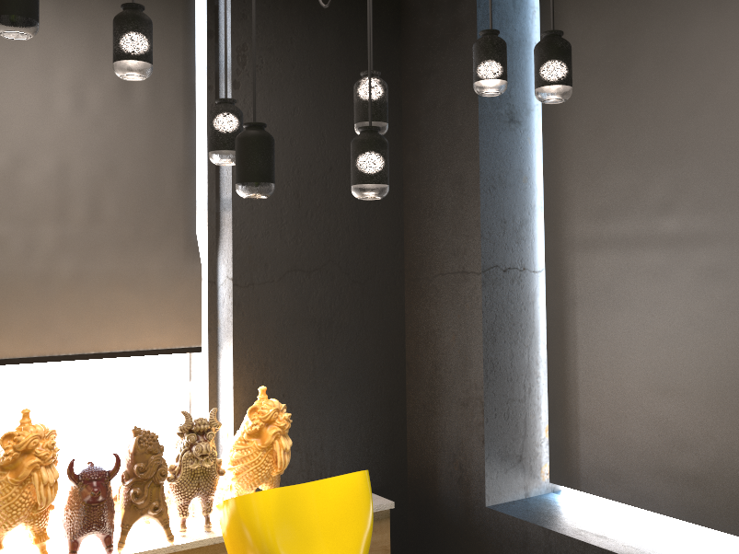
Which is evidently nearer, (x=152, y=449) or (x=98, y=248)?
(x=152, y=449)

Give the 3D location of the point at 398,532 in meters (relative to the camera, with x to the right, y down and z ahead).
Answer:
(0.17, 1.48, 4.82)

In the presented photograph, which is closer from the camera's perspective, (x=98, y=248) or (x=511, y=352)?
(x=98, y=248)

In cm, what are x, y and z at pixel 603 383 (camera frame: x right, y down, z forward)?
(118, 53, 417)

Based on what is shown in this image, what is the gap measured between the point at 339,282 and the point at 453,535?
151 cm

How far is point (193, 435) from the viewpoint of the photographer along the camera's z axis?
3668mm

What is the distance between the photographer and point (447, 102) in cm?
448

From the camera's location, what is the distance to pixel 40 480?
128 inches

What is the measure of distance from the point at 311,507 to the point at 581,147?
2.29 meters

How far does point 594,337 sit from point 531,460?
2.56ft

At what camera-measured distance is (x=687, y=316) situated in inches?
148

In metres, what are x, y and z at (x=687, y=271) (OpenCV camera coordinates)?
(1.45, -0.03, 3.75)

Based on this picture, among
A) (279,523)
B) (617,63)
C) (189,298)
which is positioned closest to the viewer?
(279,523)

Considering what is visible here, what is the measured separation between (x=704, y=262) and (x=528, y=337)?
1.08 m

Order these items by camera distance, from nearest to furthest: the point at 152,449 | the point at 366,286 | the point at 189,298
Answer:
the point at 152,449 < the point at 189,298 < the point at 366,286

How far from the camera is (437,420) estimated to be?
4.61 m

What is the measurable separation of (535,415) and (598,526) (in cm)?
71

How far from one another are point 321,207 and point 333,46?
926 millimetres

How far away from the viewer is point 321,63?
4.53 m

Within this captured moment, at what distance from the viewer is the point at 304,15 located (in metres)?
4.47

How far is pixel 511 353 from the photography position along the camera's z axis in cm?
439

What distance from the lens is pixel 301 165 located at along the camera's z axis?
176 inches

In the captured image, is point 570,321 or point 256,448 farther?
point 570,321
